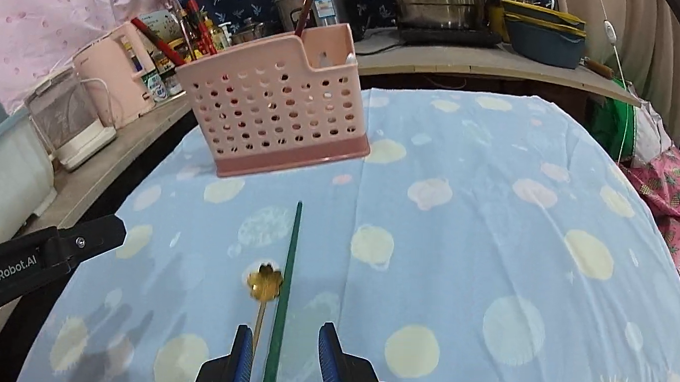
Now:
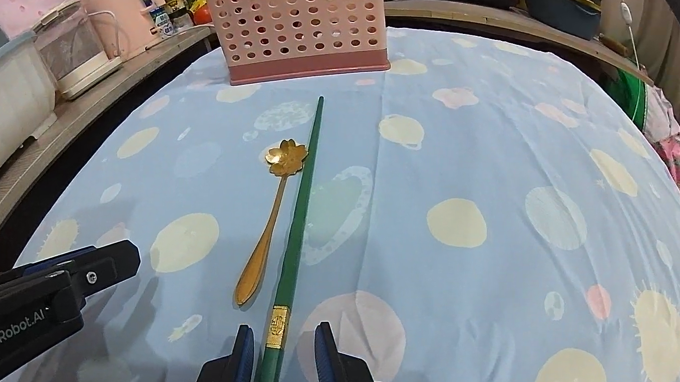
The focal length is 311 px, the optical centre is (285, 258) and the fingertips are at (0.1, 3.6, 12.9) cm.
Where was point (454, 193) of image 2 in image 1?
[413, 318]
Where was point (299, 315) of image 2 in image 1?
out of view
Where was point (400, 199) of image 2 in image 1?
[362, 329]
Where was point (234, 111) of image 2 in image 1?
[219, 215]
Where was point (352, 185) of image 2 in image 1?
[321, 314]
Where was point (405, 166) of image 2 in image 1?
[370, 291]
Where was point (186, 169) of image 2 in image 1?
[178, 282]
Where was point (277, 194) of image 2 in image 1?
[257, 321]
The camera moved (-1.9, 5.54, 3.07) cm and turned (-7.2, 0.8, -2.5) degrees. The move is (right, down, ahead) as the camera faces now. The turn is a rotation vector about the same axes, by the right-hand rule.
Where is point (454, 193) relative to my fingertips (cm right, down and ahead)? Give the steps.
Match in image 1: (413, 318)
Lens distortion: too large to triangulate
Depth ≈ 15.5 cm
Right of the camera ≈ 9.6 cm
Down from the camera ≈ -3.7 cm
From the fingertips = (right, down, depth) - fingertips = (9.6, -3.7, 15.5) - (0.1, 3.6, 12.9) = (9.5, -7.3, 2.6) cm
Between the fingers? no
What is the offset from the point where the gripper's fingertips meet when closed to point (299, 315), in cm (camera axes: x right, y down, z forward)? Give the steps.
Match in image 1: out of view, so can't triangulate
Depth ≈ 13.6 cm
Right of the camera = (x - centre x) × depth / focal length = (299 - 285) × 13.6 / 311 = 0.6 cm
Down from the camera = (y - centre y) × depth / focal length = (315 - 258) × 13.6 / 311 = 2.5 cm
From the fingertips = (right, down, depth) - fingertips = (0.6, 2.5, 13.6) - (0.1, 3.6, 12.9) = (0.5, -1.1, 0.7) cm
Between the fingers? maybe
